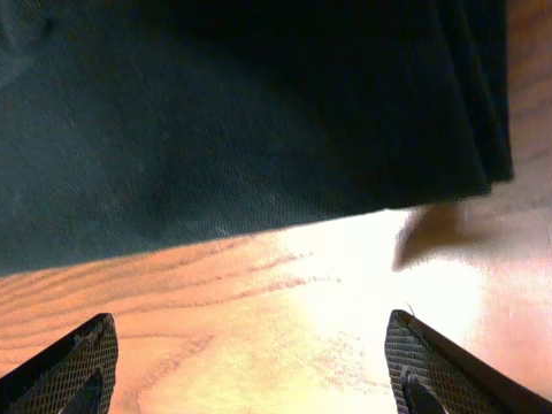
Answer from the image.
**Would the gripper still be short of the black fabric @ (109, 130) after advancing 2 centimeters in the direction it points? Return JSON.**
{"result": true}

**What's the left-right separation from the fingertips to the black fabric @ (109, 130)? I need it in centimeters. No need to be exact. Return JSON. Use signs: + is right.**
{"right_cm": -4}

